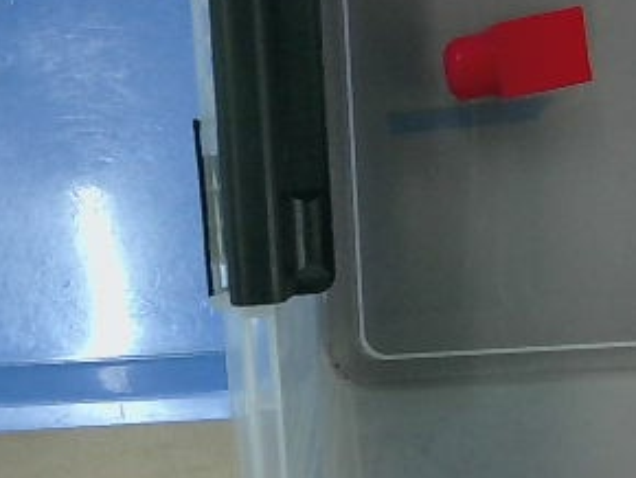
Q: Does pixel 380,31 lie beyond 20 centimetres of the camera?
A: Yes.
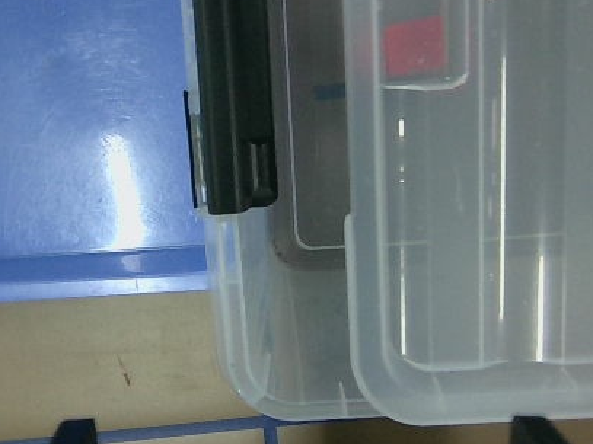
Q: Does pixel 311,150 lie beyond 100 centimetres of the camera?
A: No.
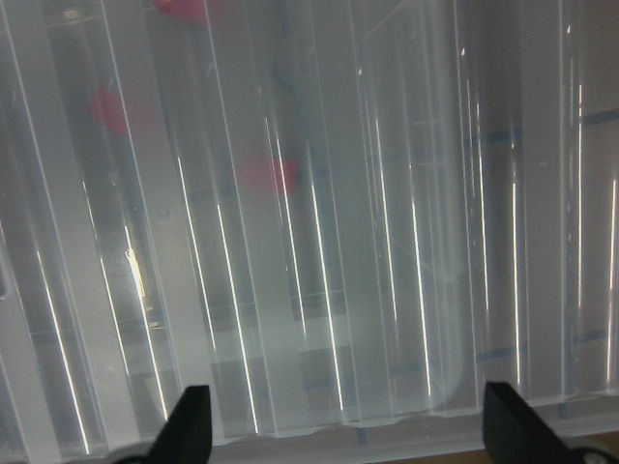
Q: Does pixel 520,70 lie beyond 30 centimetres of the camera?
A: Yes.
